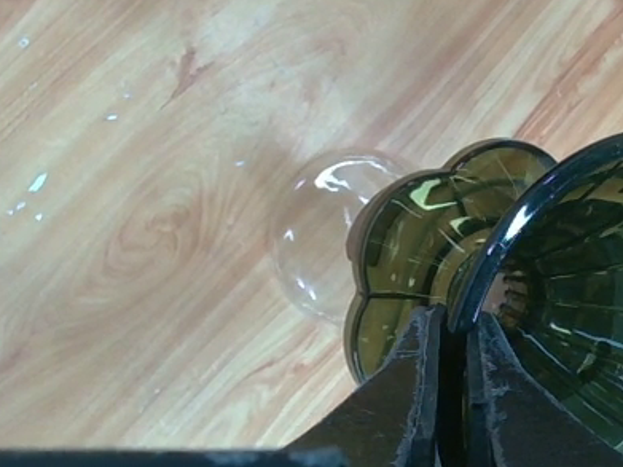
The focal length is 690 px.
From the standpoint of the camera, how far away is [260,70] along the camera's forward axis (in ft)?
1.049

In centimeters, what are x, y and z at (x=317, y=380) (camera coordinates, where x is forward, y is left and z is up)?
(34.4, -0.4, -7.2)

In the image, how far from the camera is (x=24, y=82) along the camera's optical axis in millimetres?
296

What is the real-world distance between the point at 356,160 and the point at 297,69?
5.0cm

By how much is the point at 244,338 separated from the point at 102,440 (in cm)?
7.2

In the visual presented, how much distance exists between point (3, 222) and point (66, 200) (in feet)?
0.077

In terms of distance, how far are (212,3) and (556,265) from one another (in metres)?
0.198

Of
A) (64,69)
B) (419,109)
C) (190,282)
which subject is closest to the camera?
(64,69)

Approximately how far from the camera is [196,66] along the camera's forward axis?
0.312 m

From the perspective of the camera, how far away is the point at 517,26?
1.157 feet

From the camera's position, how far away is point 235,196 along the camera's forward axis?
1.061ft

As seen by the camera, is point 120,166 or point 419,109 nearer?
point 120,166

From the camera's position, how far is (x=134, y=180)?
311 millimetres

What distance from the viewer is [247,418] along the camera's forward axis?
0.337 metres

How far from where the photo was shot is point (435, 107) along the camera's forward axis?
34.6cm

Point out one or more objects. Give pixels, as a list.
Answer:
- clear glass [322,228]

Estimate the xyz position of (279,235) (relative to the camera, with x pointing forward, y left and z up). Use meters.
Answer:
(0.331, 0.013, -0.001)
